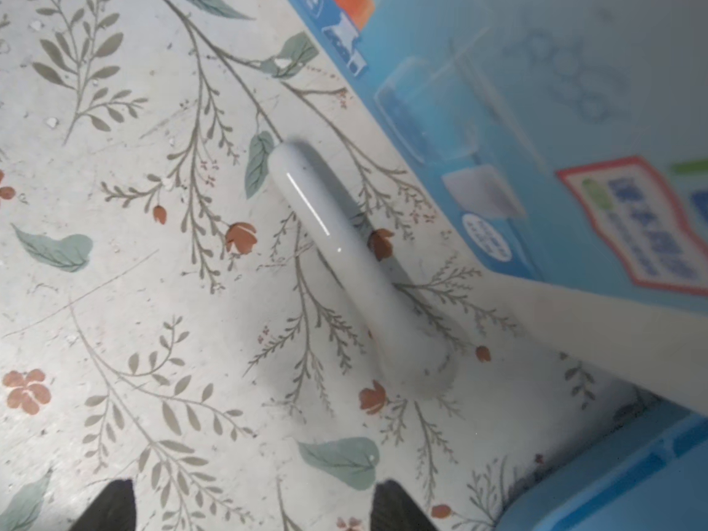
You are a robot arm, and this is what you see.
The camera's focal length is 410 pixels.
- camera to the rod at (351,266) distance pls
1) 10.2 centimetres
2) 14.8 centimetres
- 2
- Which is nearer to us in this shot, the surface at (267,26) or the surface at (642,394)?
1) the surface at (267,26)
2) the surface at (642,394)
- 1
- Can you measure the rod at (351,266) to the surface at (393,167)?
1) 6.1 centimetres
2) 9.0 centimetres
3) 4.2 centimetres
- 3
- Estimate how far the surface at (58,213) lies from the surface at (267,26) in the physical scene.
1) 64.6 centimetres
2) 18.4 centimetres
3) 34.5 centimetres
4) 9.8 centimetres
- 4
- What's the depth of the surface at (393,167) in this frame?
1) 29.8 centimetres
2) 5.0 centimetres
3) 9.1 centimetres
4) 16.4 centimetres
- 4
